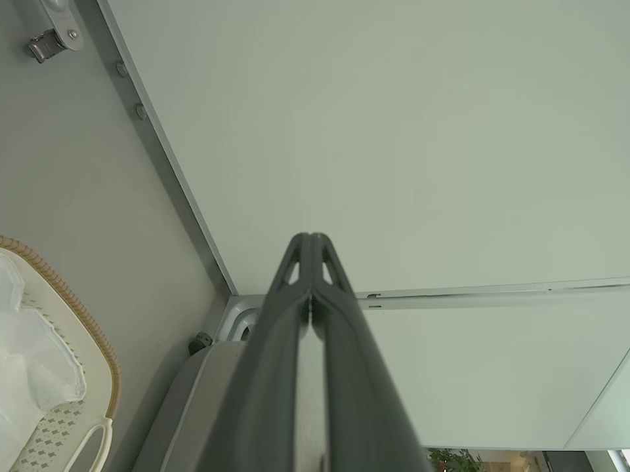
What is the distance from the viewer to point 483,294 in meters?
0.886

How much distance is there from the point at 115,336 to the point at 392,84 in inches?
27.47

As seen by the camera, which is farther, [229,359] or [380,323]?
[380,323]

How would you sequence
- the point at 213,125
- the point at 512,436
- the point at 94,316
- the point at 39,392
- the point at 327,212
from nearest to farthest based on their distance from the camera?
the point at 39,392, the point at 94,316, the point at 213,125, the point at 327,212, the point at 512,436

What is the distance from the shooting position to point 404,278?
86.3cm

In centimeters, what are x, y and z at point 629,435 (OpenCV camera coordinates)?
(120.6, 77.0, 122.3)

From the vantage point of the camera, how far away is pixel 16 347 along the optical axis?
0.375 meters

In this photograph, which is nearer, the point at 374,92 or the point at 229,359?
the point at 374,92

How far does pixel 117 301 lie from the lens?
60.9cm

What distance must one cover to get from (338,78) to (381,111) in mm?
101

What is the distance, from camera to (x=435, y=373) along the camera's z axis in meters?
1.103

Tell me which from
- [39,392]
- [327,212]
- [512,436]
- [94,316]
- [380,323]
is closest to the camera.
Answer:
[39,392]

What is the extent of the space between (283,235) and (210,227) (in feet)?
0.616

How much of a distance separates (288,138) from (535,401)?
1.230 meters

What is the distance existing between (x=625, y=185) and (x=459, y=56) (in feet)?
1.426

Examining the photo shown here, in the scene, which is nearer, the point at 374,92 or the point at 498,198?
the point at 374,92

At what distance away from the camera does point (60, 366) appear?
0.409m

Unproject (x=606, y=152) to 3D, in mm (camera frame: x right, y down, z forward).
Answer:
(541, -155, 593)

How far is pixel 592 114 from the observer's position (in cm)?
55.6

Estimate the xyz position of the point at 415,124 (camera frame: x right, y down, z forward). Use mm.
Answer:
(190, -211, 607)

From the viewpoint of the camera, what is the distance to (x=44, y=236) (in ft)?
1.550

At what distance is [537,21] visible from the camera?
1.578 ft

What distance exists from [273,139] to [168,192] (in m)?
0.329
